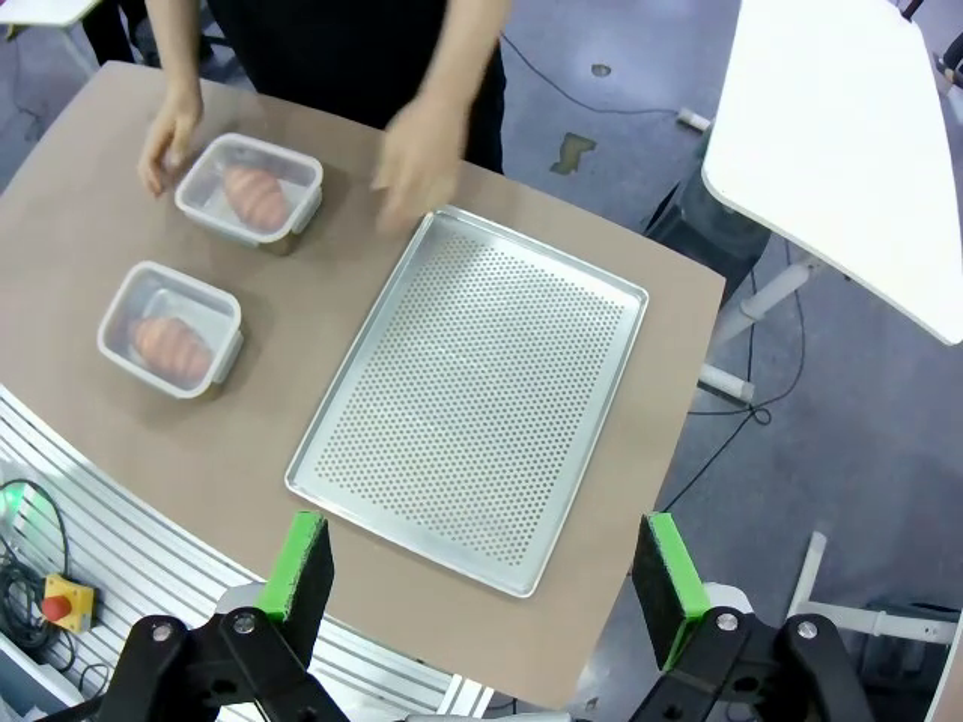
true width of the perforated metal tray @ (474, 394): 31.0cm
